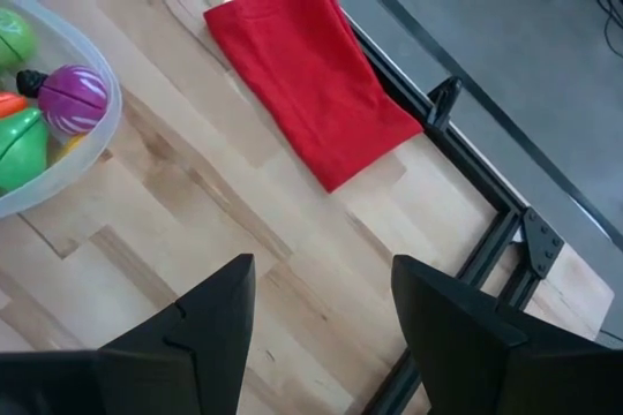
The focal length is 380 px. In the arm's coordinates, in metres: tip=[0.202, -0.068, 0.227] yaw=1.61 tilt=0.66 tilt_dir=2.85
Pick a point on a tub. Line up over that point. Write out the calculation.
Tub: at (67, 167)
Spot straight below the gripper: (242, 294)
Gap right in the image ≈ -0.141 m
Gap up in the image ≈ 0.089 m
Image right, in the arm's axes = (cos(yaw), sin(yaw)) = (cos(1.61), sin(1.61)) = (-0.039, 0.999)
Image up, in the arm's axes = (-sin(yaw), cos(yaw)) = (-0.999, -0.039)
Move = gap right · image right + gap up · image up = -0.141 · (-0.039, 0.999) + 0.089 · (-0.999, -0.039) = (-0.083, -0.144) m
Goal = tip + move = (0.202, -0.068) + (-0.083, -0.144) = (0.119, -0.212) m
Distance to move = √((-0.083)² + (-0.144)²) = 0.166 m
Lined up before moving (within 0.02 m)? 0.166 ≥ 0.02, so no
